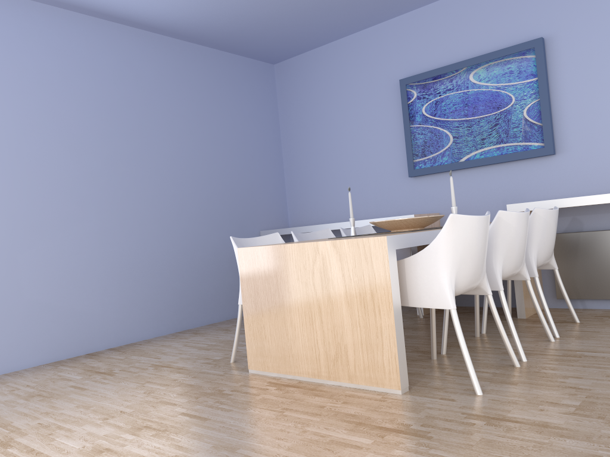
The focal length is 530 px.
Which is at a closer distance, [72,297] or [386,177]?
[72,297]

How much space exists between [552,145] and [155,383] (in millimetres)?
3289

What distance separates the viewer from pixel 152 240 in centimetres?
458

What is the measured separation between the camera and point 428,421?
6.65 ft

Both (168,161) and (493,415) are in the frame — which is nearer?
(493,415)

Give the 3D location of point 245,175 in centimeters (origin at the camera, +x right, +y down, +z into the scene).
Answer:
(-61, -55, 548)

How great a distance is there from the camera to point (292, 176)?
5849 millimetres

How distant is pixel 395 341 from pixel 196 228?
2978mm

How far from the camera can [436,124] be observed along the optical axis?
4.63 metres

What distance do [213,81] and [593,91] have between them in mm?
3353

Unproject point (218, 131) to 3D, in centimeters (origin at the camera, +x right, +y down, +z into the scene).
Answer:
(-86, -96, 524)

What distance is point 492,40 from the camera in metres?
4.35

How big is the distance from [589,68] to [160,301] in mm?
3879

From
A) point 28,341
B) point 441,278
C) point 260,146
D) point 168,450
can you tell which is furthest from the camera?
point 260,146

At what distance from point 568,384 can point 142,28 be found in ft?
14.0

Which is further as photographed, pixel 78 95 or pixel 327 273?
pixel 78 95

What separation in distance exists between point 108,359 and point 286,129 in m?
3.16

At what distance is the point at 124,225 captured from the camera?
14.4ft

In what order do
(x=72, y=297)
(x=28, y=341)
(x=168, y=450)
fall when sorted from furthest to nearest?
(x=72, y=297) → (x=28, y=341) → (x=168, y=450)

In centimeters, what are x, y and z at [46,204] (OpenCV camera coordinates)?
(-192, -18, 391)

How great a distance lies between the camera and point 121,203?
4.38 metres

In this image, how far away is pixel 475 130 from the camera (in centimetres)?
442

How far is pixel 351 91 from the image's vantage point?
528 cm
